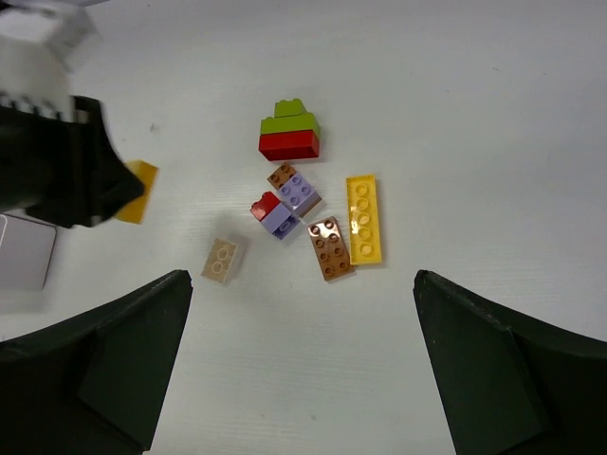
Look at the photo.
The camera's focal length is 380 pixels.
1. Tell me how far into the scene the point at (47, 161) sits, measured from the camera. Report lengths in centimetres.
around 25.4 cm
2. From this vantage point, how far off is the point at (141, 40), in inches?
around 22.7 in
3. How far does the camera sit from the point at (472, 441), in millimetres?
around 98 mm
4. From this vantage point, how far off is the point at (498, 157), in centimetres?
around 37.1 cm
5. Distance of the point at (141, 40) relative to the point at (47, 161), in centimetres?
around 41.1 cm
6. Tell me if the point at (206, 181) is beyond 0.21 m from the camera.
yes
